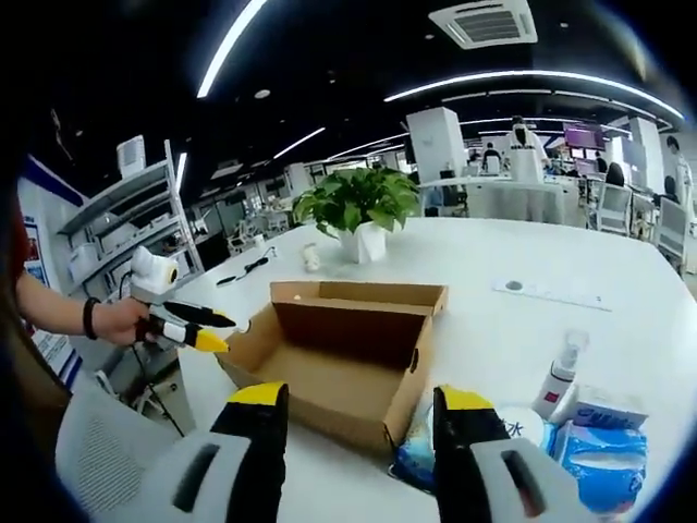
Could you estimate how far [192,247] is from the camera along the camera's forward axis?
162.6 cm

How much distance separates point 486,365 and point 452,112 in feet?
20.172

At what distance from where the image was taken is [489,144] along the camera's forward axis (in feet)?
15.189

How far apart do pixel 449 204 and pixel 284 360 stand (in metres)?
4.446

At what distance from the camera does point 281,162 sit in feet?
18.613

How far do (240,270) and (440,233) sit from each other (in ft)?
3.137

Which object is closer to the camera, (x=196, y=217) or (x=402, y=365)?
(x=402, y=365)

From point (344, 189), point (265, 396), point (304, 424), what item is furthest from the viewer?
point (344, 189)

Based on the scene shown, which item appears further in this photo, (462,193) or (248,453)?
(462,193)

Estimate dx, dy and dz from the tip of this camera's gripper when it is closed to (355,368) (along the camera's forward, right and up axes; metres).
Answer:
(0.202, -0.017, -0.076)

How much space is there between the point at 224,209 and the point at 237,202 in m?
0.436

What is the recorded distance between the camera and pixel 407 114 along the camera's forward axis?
14.701 ft

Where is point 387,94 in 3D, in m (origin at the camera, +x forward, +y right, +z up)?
(3.363, 0.540, 3.654)

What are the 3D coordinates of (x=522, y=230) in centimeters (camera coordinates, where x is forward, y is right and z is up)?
(70.2, 61.9, 19.5)

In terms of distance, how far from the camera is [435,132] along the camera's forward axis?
4.351 metres

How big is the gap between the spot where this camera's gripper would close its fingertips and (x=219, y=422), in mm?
91

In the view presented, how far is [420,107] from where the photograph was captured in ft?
13.694

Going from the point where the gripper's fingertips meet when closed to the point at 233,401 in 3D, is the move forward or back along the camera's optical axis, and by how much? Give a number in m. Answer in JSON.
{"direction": "back", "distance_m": 0.045}

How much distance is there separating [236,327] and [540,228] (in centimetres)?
109.9

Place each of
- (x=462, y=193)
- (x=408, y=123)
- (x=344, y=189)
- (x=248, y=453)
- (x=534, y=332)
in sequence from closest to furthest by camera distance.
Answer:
(x=248, y=453) < (x=534, y=332) < (x=344, y=189) < (x=462, y=193) < (x=408, y=123)

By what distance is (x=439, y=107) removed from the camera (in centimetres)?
399.7

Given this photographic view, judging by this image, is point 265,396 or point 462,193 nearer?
point 265,396

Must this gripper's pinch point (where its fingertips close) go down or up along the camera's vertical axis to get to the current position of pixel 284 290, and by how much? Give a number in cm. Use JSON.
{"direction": "up", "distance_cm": 3.7}

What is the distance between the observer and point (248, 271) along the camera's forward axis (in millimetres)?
984

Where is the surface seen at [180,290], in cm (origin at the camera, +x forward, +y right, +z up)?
(108.6, -108.7, -5.3)

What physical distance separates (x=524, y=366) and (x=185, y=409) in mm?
1965

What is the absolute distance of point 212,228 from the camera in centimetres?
529.0
